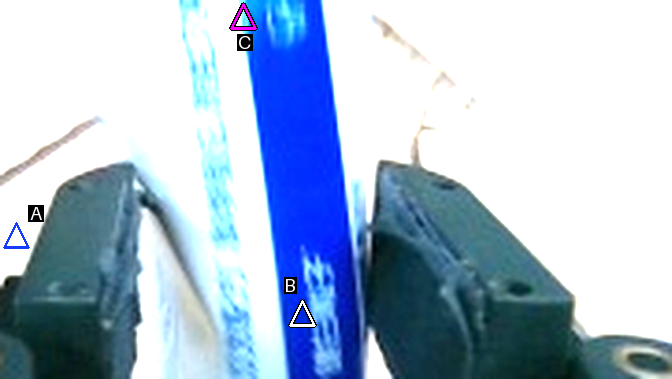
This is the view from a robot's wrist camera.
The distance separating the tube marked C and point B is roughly 1.3 inches.
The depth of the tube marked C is 3.2 inches.
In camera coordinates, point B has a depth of 3.6 inches.
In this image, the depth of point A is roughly 4.6 inches.
